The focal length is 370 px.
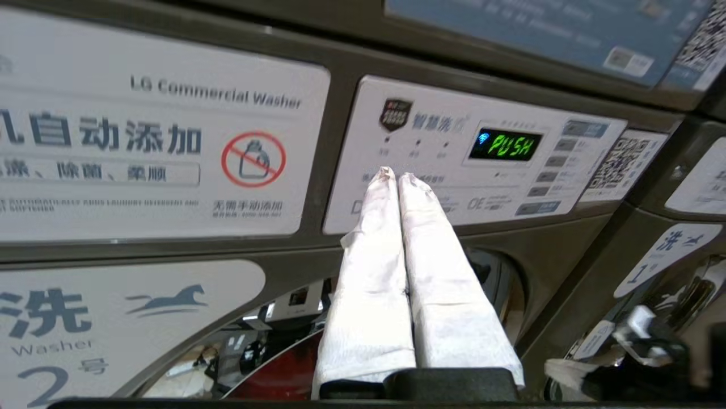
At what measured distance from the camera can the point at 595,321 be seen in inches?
21.85

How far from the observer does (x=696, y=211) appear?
0.451 m

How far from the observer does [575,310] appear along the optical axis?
1.780ft

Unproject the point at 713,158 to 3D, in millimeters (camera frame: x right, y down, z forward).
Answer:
(391, -54, 404)

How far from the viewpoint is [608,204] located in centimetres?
39.8

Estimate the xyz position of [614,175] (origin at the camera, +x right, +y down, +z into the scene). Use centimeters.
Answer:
(25.0, -3.2, 36.0)

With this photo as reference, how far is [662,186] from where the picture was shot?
42.4 cm

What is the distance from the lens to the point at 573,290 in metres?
0.523

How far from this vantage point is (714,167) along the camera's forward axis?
41.1 cm

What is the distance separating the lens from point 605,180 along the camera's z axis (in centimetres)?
36.1

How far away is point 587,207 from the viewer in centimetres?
38.2

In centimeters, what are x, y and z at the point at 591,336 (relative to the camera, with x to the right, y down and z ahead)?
(36.8, 20.4, 58.2)
